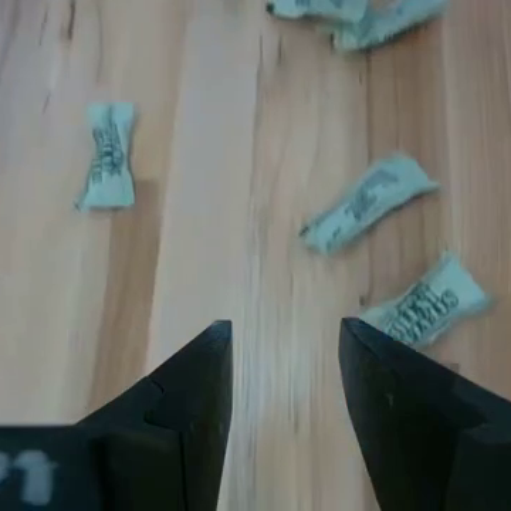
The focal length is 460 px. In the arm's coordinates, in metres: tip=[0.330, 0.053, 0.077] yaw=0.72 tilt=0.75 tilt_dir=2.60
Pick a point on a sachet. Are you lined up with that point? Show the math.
Sachet: at (420, 301)
Going straight down, the gripper lands at: (332, 377)
Gap right in the image ≈ 0.037 m
Gap up in the image ≈ 0.025 m
Image right, in the arm's axes = (cos(yaw), sin(yaw)) = (cos(0.72), sin(0.72)) = (0.752, 0.659)
Image up, in the arm's axes = (-sin(yaw), cos(yaw)) = (-0.659, 0.752)
Move = gap right × image right + gap up × image up = 0.037 × (0.752, 0.659) + 0.025 × (-0.659, 0.752) = (0.011, 0.043) m
Target = tip + move = (0.330, 0.053) + (0.011, 0.043) = (0.341, 0.096) m
Length of the move = √(0.011² + 0.043²) = 0.044 m
Lined up (within 0.02 m)? 0.044 ≥ 0.02, so no
